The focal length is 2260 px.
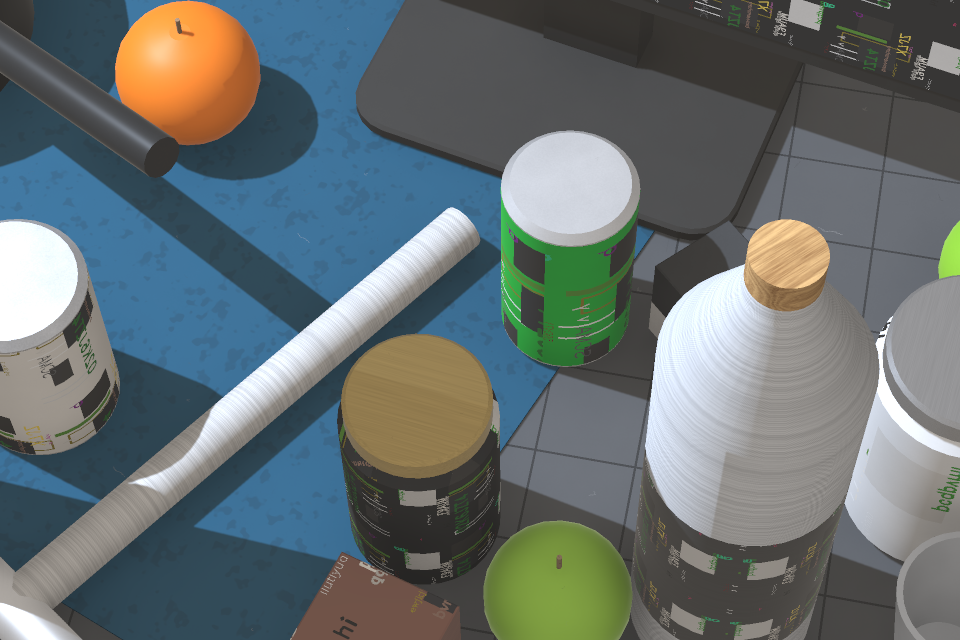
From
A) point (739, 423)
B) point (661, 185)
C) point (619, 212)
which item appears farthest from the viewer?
point (661, 185)

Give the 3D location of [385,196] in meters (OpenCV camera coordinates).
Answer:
(-0.051, -0.066, 1.210)

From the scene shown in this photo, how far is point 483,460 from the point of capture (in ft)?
3.308

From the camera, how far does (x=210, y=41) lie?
117.8 centimetres

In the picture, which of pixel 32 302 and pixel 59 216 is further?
pixel 59 216

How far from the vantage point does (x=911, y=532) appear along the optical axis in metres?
1.066

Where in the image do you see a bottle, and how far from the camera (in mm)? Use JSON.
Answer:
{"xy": [750, 445], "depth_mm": 865}

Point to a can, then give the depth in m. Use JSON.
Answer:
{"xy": [568, 246], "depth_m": 1.053}

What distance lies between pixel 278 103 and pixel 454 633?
1.172 ft

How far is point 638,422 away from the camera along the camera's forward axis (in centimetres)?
114.0

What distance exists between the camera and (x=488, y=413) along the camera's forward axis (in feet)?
3.278

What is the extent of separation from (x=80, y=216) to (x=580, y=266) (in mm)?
296

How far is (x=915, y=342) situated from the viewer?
1.001m

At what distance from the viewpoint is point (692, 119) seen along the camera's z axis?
4.008ft

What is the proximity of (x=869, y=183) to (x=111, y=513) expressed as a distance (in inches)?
17.29

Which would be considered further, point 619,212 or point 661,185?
point 661,185

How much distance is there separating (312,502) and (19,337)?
0.172 m

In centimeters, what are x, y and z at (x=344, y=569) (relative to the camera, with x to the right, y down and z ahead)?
(-6.1, 11.2, 101.5)

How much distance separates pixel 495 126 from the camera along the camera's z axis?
48.05 inches
